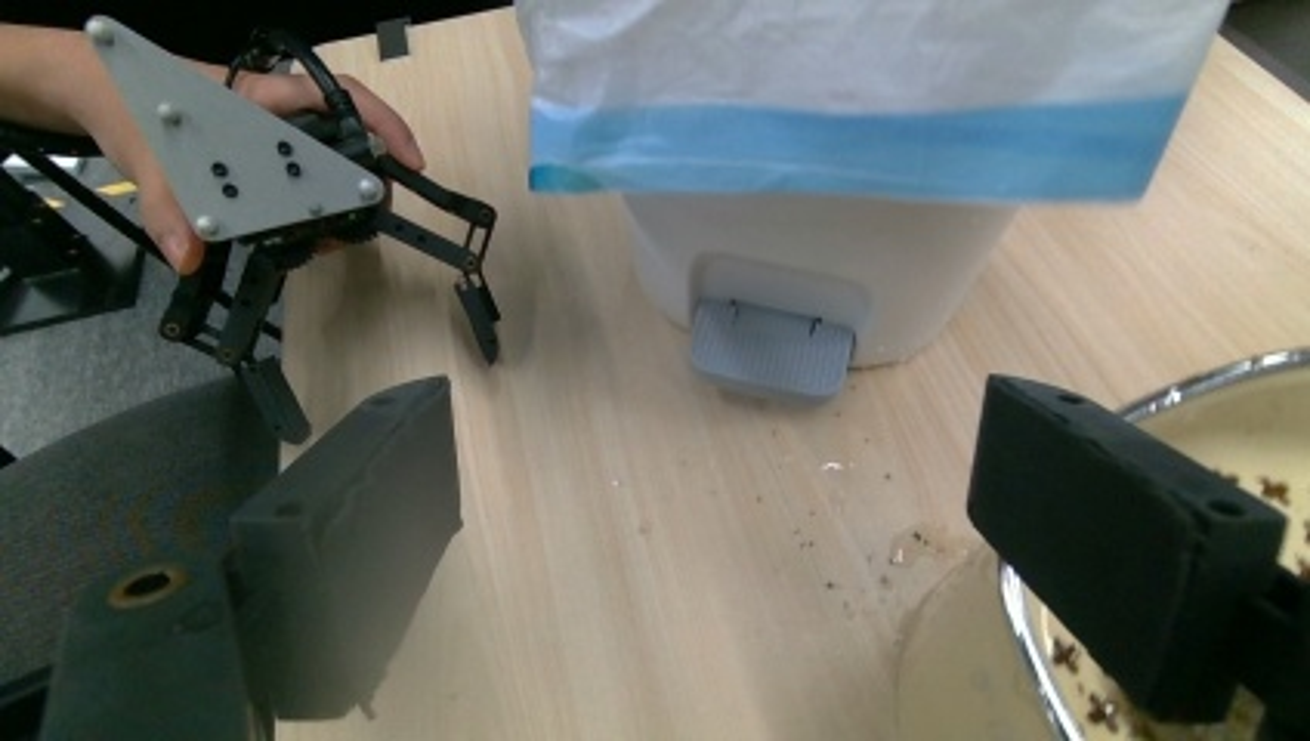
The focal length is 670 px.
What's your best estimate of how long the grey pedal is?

around 67 millimetres

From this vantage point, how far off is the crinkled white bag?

around 142 millimetres

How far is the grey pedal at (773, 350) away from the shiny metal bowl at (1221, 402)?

around 154 millimetres

